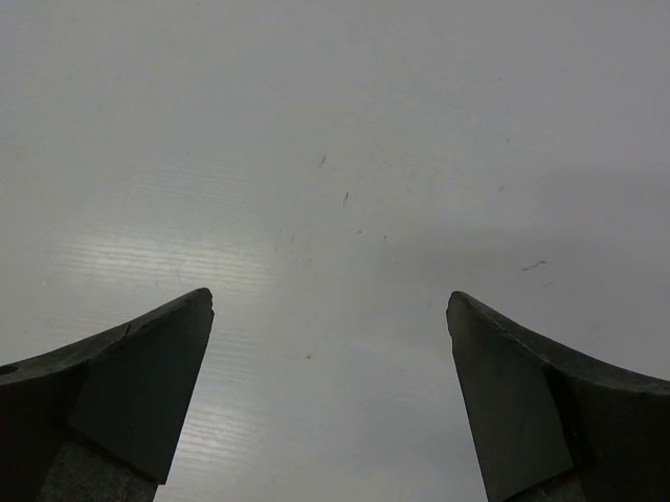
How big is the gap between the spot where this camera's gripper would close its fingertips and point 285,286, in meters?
0.16

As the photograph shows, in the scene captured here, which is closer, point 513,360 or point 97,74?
point 513,360

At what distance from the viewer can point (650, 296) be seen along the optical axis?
29.8cm

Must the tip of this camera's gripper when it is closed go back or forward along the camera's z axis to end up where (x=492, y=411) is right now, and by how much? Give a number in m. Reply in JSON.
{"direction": "back", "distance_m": 0.045}

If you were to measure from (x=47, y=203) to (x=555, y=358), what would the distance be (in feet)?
1.24

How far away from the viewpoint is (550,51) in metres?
0.34

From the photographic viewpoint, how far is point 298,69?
0.34 metres

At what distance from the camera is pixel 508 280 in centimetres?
30.3

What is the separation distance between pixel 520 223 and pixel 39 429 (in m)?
0.31

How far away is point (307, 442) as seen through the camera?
286 mm

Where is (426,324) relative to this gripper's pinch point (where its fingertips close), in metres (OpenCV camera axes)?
(0.066, 0.037, 0.150)

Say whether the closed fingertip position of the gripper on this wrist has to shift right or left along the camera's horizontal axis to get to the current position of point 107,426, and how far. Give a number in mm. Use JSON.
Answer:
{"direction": "left", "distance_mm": 44}

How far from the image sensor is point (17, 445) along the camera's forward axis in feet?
0.21

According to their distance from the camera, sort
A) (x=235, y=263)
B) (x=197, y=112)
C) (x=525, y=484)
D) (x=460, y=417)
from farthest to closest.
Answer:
(x=197, y=112), (x=235, y=263), (x=460, y=417), (x=525, y=484)

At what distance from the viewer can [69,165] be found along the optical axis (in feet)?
1.09

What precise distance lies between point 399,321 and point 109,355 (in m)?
0.23

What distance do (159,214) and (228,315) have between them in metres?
0.10

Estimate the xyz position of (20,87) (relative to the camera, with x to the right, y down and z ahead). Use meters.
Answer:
(-0.277, -0.139, 0.349)

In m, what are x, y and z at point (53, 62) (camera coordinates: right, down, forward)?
(-0.251, -0.162, 0.353)

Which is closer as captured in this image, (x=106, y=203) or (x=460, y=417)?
(x=460, y=417)

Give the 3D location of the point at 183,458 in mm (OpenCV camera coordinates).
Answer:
(-112, 148, 287)

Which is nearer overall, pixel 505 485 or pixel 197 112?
pixel 505 485

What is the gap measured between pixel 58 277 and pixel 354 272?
23.0cm

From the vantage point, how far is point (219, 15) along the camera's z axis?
1.168 ft

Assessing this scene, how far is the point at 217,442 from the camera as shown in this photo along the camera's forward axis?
28.8 cm

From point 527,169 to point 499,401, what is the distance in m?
0.26

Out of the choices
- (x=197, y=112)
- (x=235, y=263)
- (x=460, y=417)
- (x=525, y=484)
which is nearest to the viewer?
(x=525, y=484)
